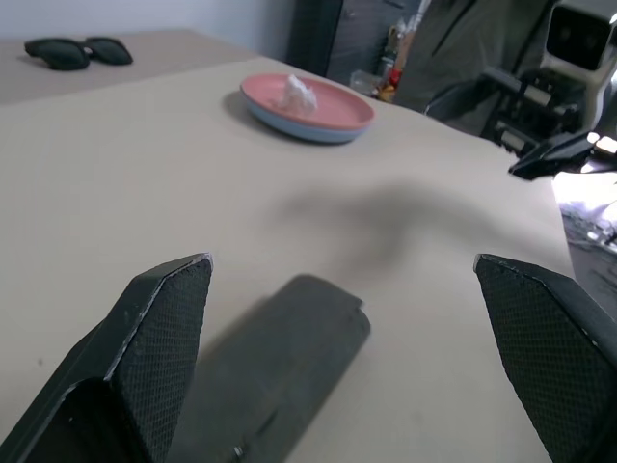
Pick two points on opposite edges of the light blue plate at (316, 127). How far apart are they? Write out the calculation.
Real span ~ 14.2 cm
Edges: (248, 109), (353, 138)
Span in the image = sqrt((353 - 248)**2 + (138 - 109)**2) = 109 px
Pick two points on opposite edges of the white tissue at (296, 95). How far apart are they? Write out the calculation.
Real span ~ 4.8 cm
Edges: (285, 91), (316, 103)
Span in the image = sqrt((316 - 285)**2 + (103 - 91)**2) = 33 px
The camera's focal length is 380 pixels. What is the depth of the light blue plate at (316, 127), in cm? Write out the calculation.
Distance = focal length * real span / span in the image = 380 * 14.2 / 109 = 49.5 cm
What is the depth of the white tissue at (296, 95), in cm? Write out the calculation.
Distance = focal length * real span / span in the image = 380 * 4.8 / 33 = 55.3 cm
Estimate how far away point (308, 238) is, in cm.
32.6
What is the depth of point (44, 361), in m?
0.185
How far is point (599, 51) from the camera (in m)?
0.257
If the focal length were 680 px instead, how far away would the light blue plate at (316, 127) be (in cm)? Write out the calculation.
Distance = focal length * real span / span in the image = 680 * 14.2 / 109 = 88.6 cm
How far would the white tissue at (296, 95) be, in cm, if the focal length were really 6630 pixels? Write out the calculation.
Distance = focal length * real span / span in the image = 6630 * 4.8 / 33 = 964.4 cm
